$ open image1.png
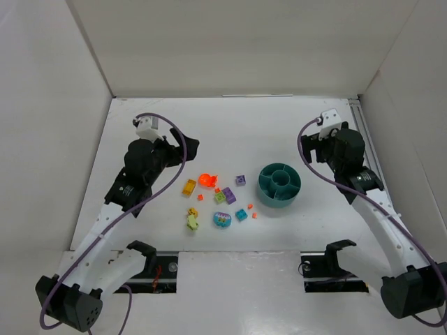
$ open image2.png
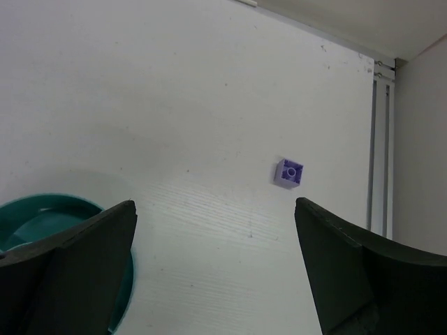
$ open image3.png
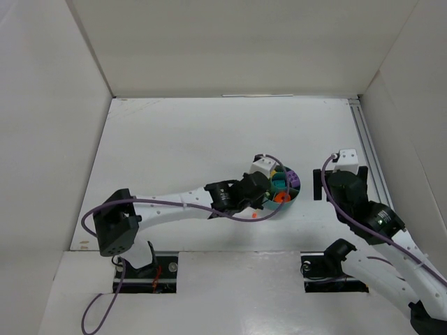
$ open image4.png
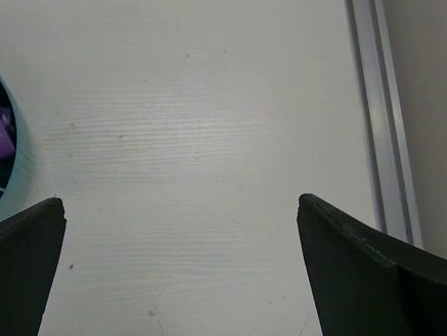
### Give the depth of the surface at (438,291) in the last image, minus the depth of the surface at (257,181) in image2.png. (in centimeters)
-33.1 cm

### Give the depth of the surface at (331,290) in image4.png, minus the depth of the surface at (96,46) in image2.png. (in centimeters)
-28.3 cm

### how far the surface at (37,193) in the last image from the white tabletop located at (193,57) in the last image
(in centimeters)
18.2 cm

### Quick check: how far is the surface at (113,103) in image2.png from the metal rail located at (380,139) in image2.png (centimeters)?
44.3 cm

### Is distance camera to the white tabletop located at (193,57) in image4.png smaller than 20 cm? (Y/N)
N

